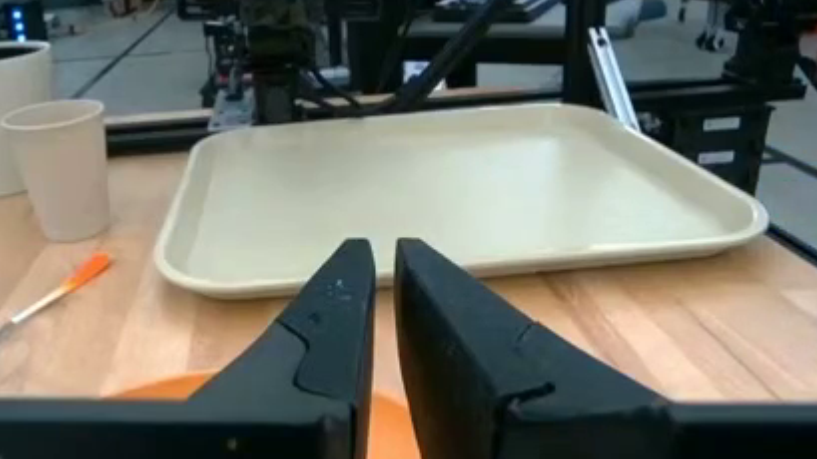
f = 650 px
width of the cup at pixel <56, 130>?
65 millimeters
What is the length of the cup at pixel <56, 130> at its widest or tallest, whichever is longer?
126 millimeters
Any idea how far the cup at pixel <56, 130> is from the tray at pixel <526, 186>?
401 millimeters
